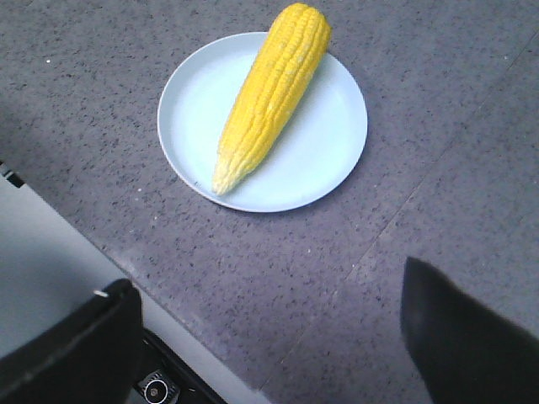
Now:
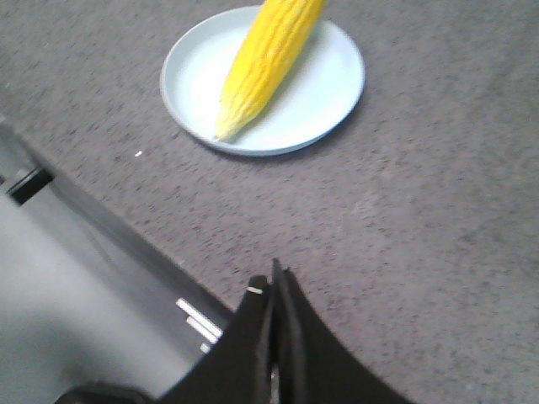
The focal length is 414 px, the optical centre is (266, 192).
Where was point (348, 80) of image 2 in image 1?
[354, 126]
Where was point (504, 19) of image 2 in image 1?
[520, 55]
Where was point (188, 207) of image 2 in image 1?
[186, 264]
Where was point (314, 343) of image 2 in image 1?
on the gripper
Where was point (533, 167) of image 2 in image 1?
[529, 234]
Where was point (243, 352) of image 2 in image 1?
on the gripper
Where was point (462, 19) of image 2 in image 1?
[477, 52]
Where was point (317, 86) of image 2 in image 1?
[321, 127]
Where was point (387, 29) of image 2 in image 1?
[398, 59]
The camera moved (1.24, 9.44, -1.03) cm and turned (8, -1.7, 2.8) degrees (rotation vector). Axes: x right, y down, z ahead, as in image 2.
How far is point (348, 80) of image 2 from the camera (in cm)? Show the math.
In image 1: (354, 126)
Lens distortion: small
Without the rotation = (354, 126) rotated by (-8, 1.7, -2.8) degrees = (364, 180)
Disparity in y = 180 − 80 = 100 px
Pixels from centre = 180 − 192 = -12 px
Depth = (focal length × move down − pixels from centre × move ahead) / disparity = (414 × 9.44 − (-12) × (-1.03)) / 100 = (3908.16 − 12.36) / 100 = 3895.8 / 100 = 39.0 cm
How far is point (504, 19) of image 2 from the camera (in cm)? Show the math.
In image 1: (520, 55)
Lens distortion: small
Without the rotation = (520, 55) rotated by (-8, 1.7, -2.8) degrees = (522, 103)
Disparity in y = 103 − 19 = 84 px
Pixels from centre = 103 − 192 = -89 px
Depth = (focal length × move down − pixels from centre × move ahead) / disparity = (414 × 9.44 − (-89) × (-1.03)) / 84 = (3908.16 − 91.67) / 84 = 3816.49 / 84 = 45.4 cm
